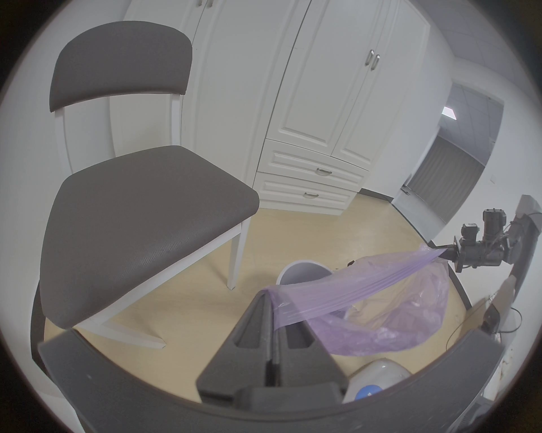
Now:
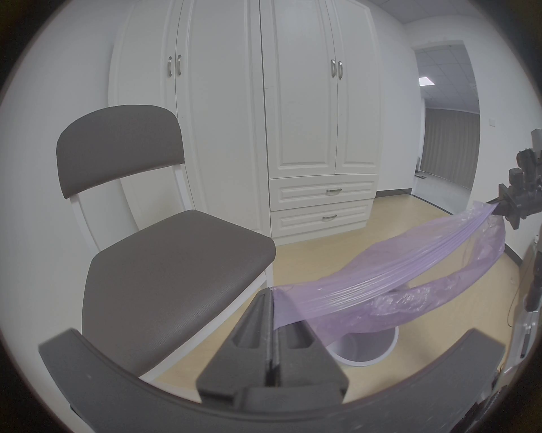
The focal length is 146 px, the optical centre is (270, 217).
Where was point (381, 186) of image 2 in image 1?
[368, 185]
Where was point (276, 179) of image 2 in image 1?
[272, 140]
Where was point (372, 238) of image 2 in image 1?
[343, 228]
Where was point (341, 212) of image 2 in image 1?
[323, 194]
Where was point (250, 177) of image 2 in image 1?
[247, 131]
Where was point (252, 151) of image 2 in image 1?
[258, 105]
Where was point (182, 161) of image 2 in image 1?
[183, 92]
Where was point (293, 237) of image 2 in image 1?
[271, 203]
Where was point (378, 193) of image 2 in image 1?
[362, 190]
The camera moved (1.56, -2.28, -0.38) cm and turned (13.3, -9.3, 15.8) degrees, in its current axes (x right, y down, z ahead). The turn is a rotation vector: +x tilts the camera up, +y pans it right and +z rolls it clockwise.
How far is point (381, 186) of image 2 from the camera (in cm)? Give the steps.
Match in image 1: (368, 185)
Lens distortion: too large to triangulate
Depth by eye: about 161.3 cm
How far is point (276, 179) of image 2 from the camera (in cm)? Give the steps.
Match in image 1: (272, 140)
Lens distortion: small
Corrected for the turn = (272, 140) rotated by (-13.3, 9.3, -15.8) degrees = (279, 178)
Parallax in x = 279 - 276 = 3 px, too small to triangulate
Depth by eye: about 74.2 cm
